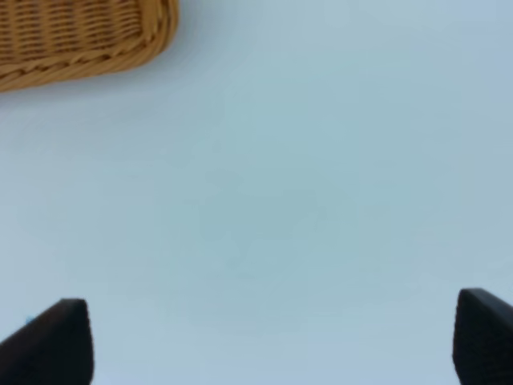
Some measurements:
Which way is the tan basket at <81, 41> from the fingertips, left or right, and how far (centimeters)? left 13.5 centimeters
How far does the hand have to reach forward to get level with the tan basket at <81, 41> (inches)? around 11.3 inches
